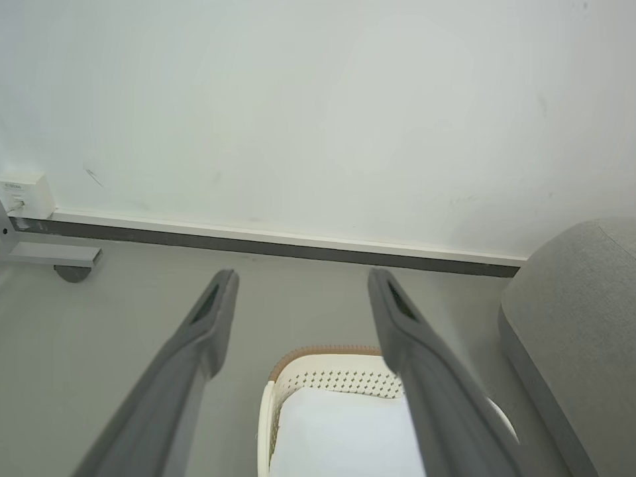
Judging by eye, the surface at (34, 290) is 61.3 centimeters from the camera.
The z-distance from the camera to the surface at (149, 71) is 56.9 centimeters.
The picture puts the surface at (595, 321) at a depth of 47.0 centimeters.
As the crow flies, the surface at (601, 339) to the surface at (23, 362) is 90.6 centimeters.
